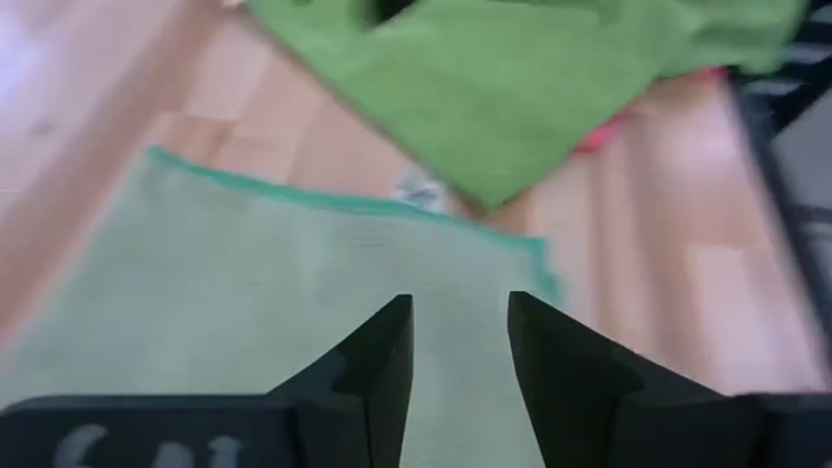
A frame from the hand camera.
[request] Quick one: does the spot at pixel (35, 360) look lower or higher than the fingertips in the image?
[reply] lower
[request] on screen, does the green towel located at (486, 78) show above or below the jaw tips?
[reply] above
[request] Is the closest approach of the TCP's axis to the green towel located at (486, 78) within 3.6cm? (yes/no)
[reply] no
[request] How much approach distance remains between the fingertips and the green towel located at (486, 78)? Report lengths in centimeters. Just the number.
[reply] 19.2
